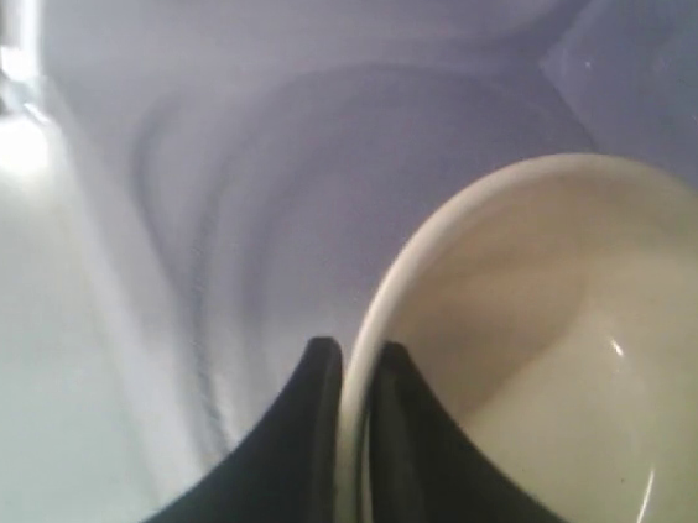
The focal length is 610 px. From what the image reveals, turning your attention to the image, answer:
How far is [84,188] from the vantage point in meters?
0.221

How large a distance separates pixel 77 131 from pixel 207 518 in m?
0.194

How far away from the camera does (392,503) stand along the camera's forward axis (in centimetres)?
7.2

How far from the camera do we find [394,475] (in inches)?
3.04

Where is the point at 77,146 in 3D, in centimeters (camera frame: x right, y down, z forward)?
(-9.9, -4.2, 22.2)

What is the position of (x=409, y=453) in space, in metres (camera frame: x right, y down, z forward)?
(0.008, 0.025, 0.080)

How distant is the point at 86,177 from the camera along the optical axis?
22.2cm

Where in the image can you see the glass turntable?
(274,204)

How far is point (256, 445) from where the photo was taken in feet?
0.267

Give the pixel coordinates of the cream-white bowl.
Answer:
(557, 366)

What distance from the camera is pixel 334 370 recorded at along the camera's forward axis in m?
0.104

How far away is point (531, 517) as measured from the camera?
6.7cm

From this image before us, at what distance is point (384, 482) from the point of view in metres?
0.081
